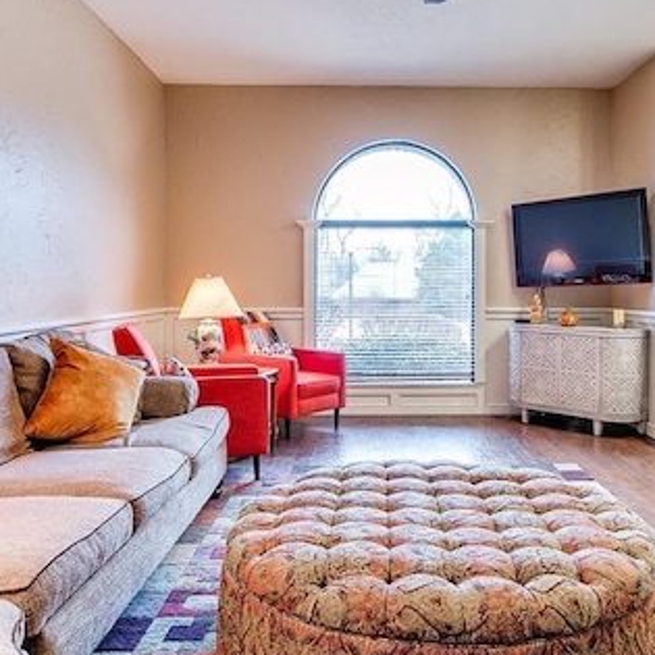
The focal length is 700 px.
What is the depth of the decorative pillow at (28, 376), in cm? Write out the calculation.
Edges: (9, 342), (29, 417)
Physical size ≈ 32.7 cm
Size in pixels = √((29 - 9)² + (417 - 342)²) = 78 px
Distance from the camera = focal length × physical size / size in pixels = 700 × 32.7 / 78 = 293.5 cm
